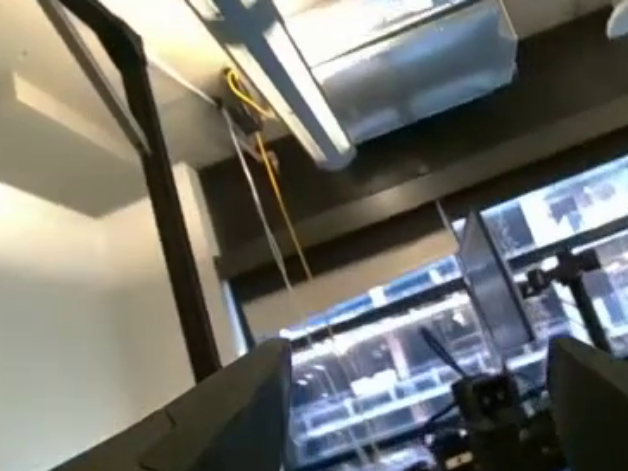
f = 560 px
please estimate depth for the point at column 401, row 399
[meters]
3.28

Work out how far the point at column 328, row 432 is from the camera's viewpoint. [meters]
3.34

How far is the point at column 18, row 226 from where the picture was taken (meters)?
2.97

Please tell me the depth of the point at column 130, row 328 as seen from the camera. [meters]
3.25

